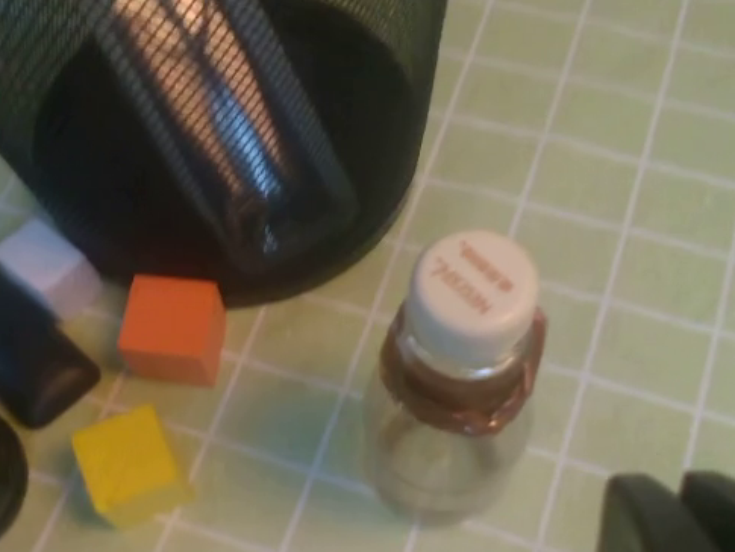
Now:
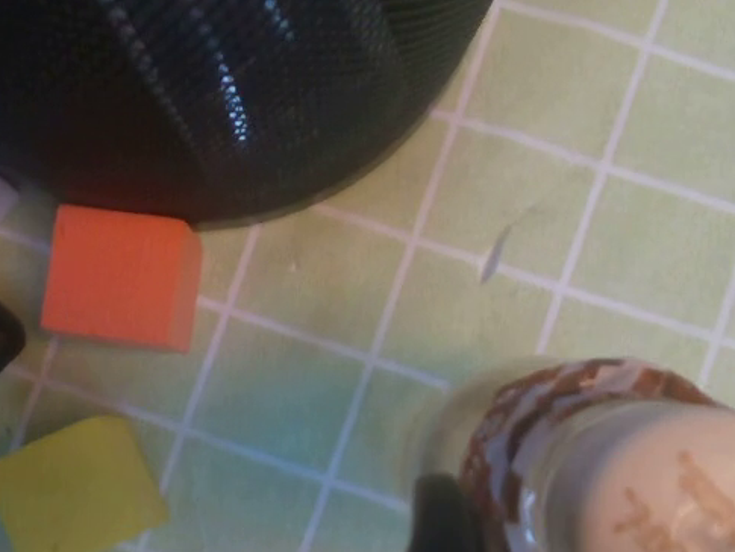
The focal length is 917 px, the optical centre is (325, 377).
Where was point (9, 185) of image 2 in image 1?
[100, 275]
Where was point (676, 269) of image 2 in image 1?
[552, 332]
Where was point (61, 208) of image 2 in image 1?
[135, 277]
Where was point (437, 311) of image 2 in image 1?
hidden
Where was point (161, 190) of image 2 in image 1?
[206, 259]
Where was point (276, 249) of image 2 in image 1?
[278, 320]
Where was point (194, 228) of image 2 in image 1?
[223, 300]
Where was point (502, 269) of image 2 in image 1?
hidden
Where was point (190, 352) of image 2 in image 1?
[215, 386]
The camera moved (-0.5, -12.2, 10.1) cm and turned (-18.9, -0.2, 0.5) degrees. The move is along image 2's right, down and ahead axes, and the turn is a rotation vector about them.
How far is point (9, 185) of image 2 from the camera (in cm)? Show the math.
Same point in image 1: (100, 275)
Lens distortion: small
Without the rotation = (100, 275) rotated by (18.9, 0.2, -0.5) degrees = (79, -53)
Parallax in y = -53 - 185 = -238 px
Pixels from centre = -53 - 377 = -430 px
Depth = (focal length * move down - pixels from centre * move ahead) / parallax = (917 * (-12.2) - (-430) * 10.1) / (-238) = (-11187.4 - (-4343)) / (-238) = -6844.4 / (-238) = 28.8 cm
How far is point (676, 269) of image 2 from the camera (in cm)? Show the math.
Same point in image 1: (552, 332)
Lens distortion: small
Without the rotation = (552, 332) rotated by (18.9, 0.2, -0.5) degrees = (571, 9)
Parallax in y = 9 - 269 = -260 px
Pixels from centre = 9 - 377 = -368 px
Depth = (focal length * move down - pixels from centre * move ahead) / parallax = (917 * (-12.2) - (-368) * 10.1) / (-260) = (-11187.4 - (-3716.8)) / (-260) = -7470.6 / (-260) = 28.7 cm
